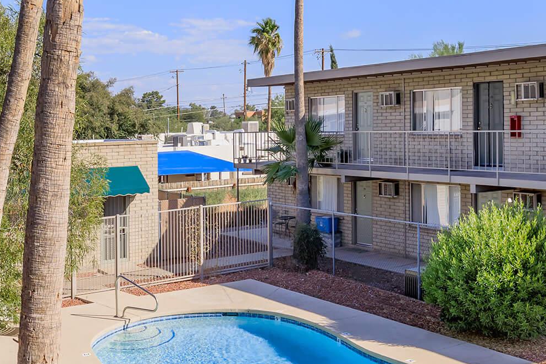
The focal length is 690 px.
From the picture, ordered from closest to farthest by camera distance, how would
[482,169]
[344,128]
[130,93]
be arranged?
1. [482,169]
2. [344,128]
3. [130,93]

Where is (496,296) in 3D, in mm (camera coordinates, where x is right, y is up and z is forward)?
(4222, -2153, 12756)

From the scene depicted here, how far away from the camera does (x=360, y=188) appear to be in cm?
2453

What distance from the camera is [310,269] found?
20100 mm

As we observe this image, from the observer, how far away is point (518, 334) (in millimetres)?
12970

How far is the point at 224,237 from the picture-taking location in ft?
73.7

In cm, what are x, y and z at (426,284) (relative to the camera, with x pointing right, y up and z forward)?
(318, -212, 1406)

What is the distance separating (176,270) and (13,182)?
11.1 meters

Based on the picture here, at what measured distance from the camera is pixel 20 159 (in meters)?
8.89

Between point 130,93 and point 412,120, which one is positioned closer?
point 412,120

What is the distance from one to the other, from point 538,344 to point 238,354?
593cm

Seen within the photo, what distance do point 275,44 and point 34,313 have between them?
38774 millimetres

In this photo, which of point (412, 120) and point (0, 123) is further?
point (412, 120)

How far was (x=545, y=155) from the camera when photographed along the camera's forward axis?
18.2 meters

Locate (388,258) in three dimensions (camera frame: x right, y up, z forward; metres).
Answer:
(3.74, -2.48, 22.00)

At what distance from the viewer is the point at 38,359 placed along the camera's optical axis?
5.41 m

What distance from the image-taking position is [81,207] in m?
11.0

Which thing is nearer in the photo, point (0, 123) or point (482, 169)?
point (0, 123)

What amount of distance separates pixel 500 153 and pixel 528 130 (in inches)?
58.0

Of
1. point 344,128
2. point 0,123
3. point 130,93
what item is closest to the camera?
point 0,123

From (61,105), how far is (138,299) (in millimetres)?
12115

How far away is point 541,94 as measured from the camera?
18206mm

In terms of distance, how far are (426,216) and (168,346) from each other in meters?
10.8
